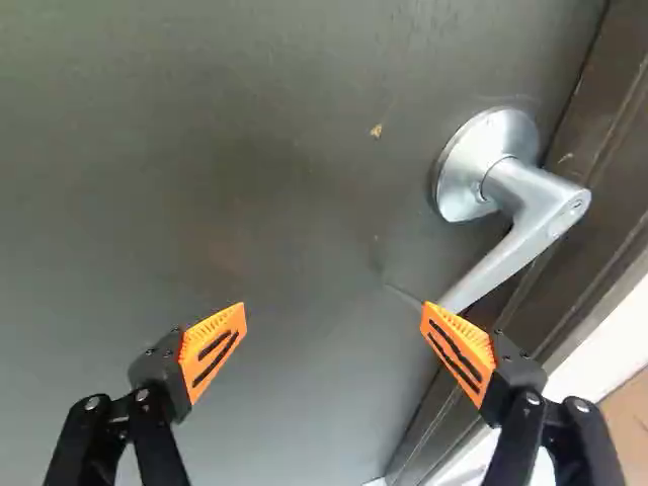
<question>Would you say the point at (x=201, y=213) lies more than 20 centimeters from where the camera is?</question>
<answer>No</answer>
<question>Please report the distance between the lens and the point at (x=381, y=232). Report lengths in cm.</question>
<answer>From the viewpoint of this photo, the point at (x=381, y=232) is 19.5 centimeters away.</answer>
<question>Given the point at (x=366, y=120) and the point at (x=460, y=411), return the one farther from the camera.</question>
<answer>Seen from the camera, of the point at (x=366, y=120) and the point at (x=460, y=411) the further one is the point at (x=460, y=411).</answer>
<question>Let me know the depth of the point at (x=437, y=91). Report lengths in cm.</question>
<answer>Seen from the camera, the point at (x=437, y=91) lies at a depth of 14.6 centimeters.</answer>
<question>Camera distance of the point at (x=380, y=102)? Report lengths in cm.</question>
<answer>Looking through the camera, the point at (x=380, y=102) is about 14.1 centimeters away.</answer>
